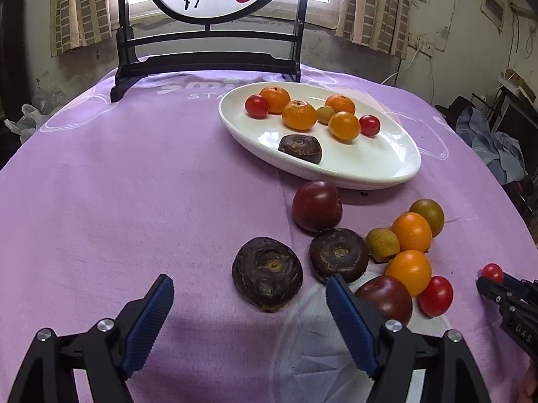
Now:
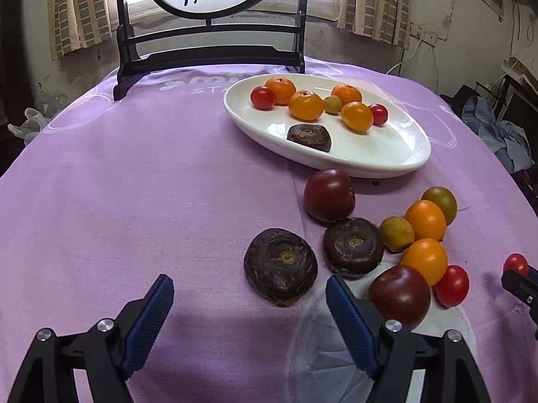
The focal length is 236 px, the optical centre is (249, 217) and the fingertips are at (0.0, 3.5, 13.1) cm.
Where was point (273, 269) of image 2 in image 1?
[260, 276]
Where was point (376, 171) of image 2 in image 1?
[365, 183]
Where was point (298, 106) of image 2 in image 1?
[291, 115]
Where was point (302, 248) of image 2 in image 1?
[288, 256]
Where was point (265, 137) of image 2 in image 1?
[257, 147]
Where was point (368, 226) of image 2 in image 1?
[354, 237]
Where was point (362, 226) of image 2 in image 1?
[348, 237]
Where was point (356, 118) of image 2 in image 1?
[343, 129]
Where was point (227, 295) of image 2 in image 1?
[216, 300]
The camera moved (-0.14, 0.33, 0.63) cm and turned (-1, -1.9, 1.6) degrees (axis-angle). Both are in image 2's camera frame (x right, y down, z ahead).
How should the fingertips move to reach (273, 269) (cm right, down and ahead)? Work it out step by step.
Match in image 1: (260, 276)
Lens distortion: small
Without the rotation = (260, 276) rotated by (1, 1.9, -1.6) degrees = (269, 271)
Disparity in x = 269 − 273 = -4 px, too small to triangulate
Estimated depth ≈ 12.4 cm
Right of the camera = (x − centre x) × depth / focal length = (273 − 249) × 12.4 / 236 = 1.3 cm
Down from the camera = (y − centre y) × depth / focal length = (269 − 217) × 12.4 / 236 = 2.7 cm
Offset = (right, down, depth) − fingertips = (1.3, 2.7, 12.4) − (0.0, 3.5, 13.1) = (1.3, -0.8, -0.7) cm
Would closing now pinch that exact spot? yes
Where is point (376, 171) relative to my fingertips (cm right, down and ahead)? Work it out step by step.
Match in image 1: (365, 183)
Lens distortion: too large to triangulate
Estimated depth ≈ 16.7 cm
Right of the camera ≈ 10.3 cm
Down from the camera ≈ -3.7 cm
Offset = (right, down, depth) − fingertips = (10.3, -3.7, 16.7) − (0.0, 3.5, 13.1) = (10.3, -7.2, 3.6) cm
Would closing now pinch that exact spot? no
